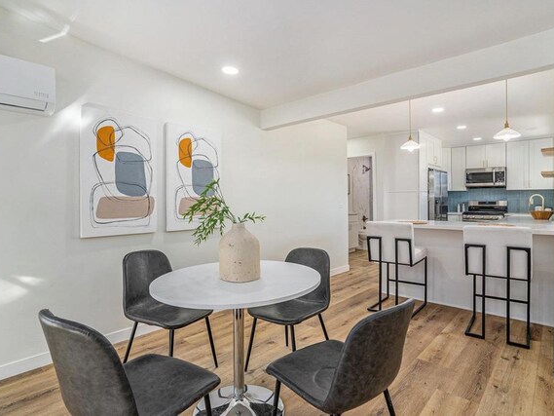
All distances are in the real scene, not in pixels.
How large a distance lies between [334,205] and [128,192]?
10.9 feet

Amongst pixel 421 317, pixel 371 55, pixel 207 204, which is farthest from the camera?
pixel 421 317

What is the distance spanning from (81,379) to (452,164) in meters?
7.99

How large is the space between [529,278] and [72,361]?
3147 millimetres

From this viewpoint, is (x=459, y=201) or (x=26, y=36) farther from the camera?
(x=459, y=201)

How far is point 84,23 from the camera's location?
2210 millimetres

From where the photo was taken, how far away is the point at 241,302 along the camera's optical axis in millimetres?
1356

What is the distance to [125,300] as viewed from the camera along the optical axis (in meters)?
2.18

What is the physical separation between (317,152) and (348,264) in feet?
6.59

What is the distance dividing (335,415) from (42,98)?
258 cm

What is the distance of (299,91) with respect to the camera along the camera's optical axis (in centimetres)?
342

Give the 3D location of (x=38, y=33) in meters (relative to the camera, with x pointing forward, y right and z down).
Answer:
(2.25, -1.70, -1.24)

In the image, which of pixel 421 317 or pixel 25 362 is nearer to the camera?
pixel 25 362

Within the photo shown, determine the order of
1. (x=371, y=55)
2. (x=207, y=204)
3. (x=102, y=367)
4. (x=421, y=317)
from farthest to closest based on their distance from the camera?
(x=421, y=317)
(x=371, y=55)
(x=207, y=204)
(x=102, y=367)

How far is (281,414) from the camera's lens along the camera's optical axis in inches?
69.3

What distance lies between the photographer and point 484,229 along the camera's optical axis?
273 centimetres

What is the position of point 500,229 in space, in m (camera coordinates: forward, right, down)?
(2.63, 1.91, 0.18)

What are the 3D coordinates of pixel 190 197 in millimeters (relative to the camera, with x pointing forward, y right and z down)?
(3153, -867, -108)

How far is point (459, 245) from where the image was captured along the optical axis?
11.2 feet

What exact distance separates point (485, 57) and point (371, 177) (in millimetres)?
4122

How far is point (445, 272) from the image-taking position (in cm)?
355

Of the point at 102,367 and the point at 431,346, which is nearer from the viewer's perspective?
the point at 102,367

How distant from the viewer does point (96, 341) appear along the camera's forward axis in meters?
0.98
